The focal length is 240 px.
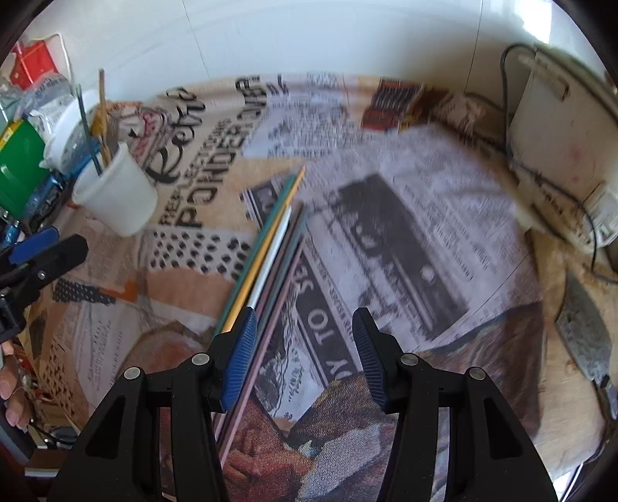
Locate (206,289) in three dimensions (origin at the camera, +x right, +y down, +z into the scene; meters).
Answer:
(-0.089, 0.032, 0.208)

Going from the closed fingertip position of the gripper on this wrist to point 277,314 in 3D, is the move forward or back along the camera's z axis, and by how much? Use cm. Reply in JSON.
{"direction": "forward", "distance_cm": 6.1}

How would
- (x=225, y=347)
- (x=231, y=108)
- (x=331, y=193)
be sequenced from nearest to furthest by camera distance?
(x=225, y=347)
(x=331, y=193)
(x=231, y=108)

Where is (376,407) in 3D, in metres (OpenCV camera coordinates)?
(0.056, 0.116, 0.149)

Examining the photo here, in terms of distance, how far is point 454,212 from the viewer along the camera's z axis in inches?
8.46

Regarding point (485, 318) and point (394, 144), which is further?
point (394, 144)

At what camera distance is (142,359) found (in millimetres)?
180

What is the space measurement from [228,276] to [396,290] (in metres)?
0.149

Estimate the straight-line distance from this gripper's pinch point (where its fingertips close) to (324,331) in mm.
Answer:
59

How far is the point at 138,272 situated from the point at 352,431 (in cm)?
26.5

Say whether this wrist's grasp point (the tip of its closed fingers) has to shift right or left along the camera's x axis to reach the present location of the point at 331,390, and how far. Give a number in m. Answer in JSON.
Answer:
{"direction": "right", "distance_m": 0.021}

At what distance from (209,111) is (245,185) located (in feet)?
0.790

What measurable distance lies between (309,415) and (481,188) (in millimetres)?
308

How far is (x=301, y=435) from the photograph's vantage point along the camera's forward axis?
14.5 cm

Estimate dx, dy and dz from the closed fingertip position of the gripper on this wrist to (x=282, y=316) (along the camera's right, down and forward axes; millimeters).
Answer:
(-17, 14, 60)

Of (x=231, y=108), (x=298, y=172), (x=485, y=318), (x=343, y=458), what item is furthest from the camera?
(x=231, y=108)

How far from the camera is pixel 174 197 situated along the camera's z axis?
0.269 metres

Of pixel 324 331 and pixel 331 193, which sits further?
pixel 331 193

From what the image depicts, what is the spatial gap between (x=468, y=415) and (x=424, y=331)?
13.2 centimetres

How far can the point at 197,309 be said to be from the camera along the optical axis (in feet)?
0.655

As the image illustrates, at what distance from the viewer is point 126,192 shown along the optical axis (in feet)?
0.685

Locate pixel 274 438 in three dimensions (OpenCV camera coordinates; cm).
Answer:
(-2.1, 14.3, 14.4)

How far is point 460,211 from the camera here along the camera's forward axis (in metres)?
0.215

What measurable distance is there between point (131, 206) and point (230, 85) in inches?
9.72

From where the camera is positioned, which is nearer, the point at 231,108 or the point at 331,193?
the point at 331,193

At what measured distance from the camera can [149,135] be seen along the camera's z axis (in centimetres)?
37.1

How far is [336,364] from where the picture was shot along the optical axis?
168mm
